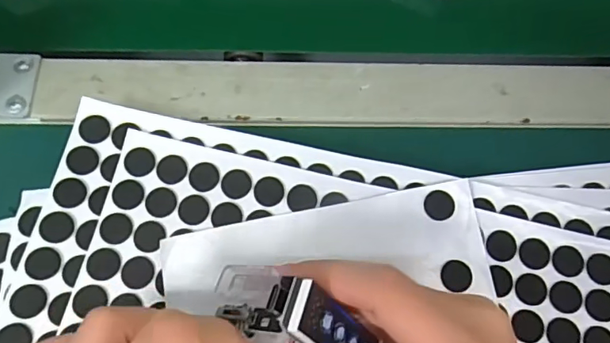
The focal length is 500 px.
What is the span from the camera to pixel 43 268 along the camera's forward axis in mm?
239

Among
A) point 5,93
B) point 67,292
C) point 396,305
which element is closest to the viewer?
point 396,305

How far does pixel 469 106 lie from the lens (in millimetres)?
294

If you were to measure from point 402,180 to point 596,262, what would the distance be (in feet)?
0.334

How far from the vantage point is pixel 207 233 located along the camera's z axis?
0.243 metres

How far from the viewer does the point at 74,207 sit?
0.814ft

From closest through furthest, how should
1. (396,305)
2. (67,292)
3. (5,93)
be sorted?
(396,305) → (67,292) → (5,93)

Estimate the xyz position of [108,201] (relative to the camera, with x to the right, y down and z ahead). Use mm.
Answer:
(-96, 14, 250)

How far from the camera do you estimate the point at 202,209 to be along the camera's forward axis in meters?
0.249

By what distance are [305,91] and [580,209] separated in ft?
0.522

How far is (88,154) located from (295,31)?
648 mm

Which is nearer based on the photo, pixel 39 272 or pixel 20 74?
pixel 39 272

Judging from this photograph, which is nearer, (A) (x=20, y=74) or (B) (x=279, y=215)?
(B) (x=279, y=215)

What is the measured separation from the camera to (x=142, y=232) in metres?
0.247

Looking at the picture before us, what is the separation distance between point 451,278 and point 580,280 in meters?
0.064

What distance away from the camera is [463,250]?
239 mm

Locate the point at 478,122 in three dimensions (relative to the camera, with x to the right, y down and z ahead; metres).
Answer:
(0.103, -0.029, 0.292)

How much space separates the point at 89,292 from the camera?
23.9cm

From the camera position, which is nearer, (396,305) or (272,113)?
(396,305)

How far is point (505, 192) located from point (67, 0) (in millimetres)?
713

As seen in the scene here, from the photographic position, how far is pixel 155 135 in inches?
10.23

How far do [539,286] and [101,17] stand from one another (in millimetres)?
731

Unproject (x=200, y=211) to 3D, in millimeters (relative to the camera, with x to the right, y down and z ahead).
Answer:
(-51, 19, 249)
